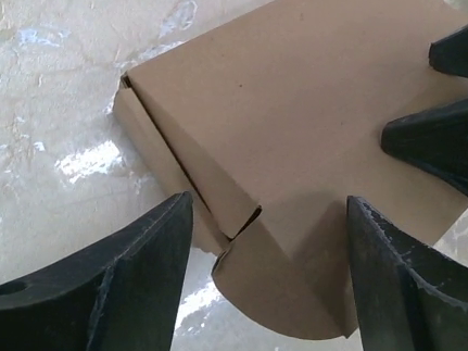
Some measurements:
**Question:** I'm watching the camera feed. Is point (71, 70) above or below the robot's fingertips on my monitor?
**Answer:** In the camera image, point (71, 70) is above the robot's fingertips.

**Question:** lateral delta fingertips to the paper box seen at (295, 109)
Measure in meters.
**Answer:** Close to 0.010 m to the right.

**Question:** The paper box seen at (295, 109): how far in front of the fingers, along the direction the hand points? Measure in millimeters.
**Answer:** That'd be 44 mm.

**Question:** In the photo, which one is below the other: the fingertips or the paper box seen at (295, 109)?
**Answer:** In the photo, the fingertips are below the paper box seen at (295, 109).

